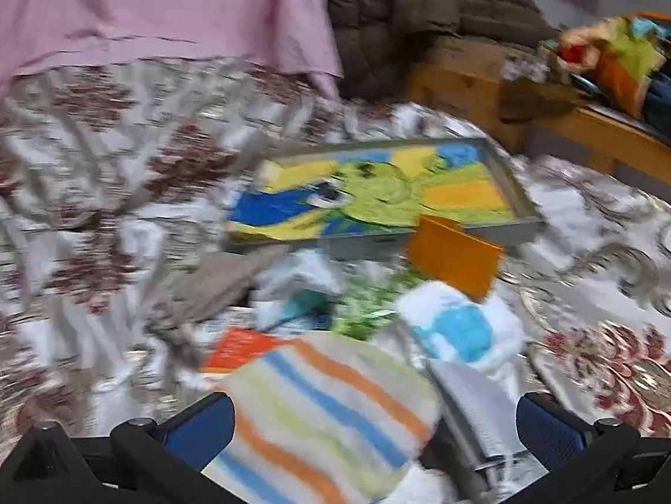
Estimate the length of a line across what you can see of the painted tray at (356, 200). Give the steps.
True span ≈ 37.4 cm
Edge pixels: (233, 208), (523, 189)
Span in pixels = √((523 - 233)² + (208 - 189)²) = 291 px
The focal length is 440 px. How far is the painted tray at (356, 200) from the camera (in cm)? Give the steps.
Distance from the camera = focal length × true span / span in pixels = 440 × 37.4 / 291 = 56.5 cm
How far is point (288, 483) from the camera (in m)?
0.220
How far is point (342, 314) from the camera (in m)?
0.358
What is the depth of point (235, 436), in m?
0.235
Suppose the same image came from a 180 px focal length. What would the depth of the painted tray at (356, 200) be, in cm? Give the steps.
Distance from the camera = focal length × true span / span in pixels = 180 × 37.4 / 291 = 23.1 cm
